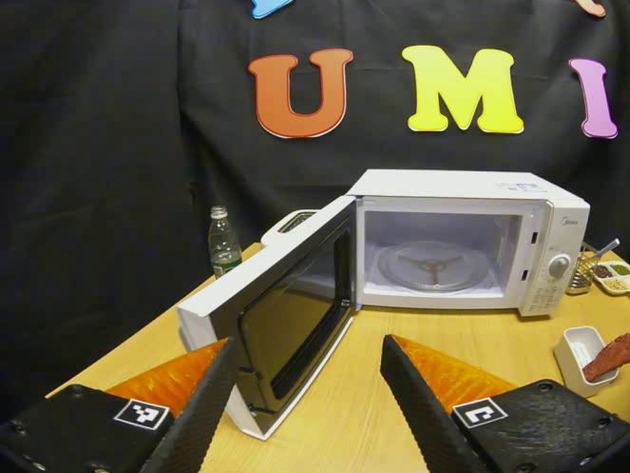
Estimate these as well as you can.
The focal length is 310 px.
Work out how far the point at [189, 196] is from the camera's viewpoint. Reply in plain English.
Its depth is about 87.7 centimetres.
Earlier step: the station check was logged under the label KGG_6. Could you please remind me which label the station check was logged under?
The station check was logged under the label KGG_6.
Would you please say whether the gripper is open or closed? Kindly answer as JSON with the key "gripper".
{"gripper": "open"}
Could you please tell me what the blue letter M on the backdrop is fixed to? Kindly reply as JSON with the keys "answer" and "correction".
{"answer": "a black cloth backdrop", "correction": "the letter M is yellow, not blue"}
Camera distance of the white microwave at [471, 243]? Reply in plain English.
It's 64.3 centimetres away.
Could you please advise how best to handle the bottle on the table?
Please grip it gently around its body and keep it upright so that it doesn't tip over.
